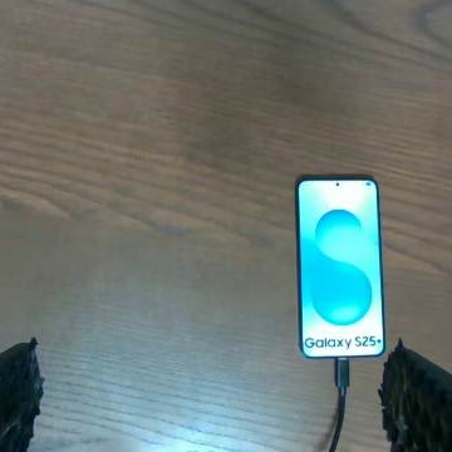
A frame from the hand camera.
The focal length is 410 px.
**Question:** To get my fingers lined up with the phone @ <340, 271>, which way and how far do I move sideways? Tell me briefly.
**Answer:** Something like 0.109 metres right.

**Question:** The phone @ <340, 271>: how far in front of the fingers, along the direction the hand points? Answer in a sentence.
**Answer:** I'd say 0.235 metres.

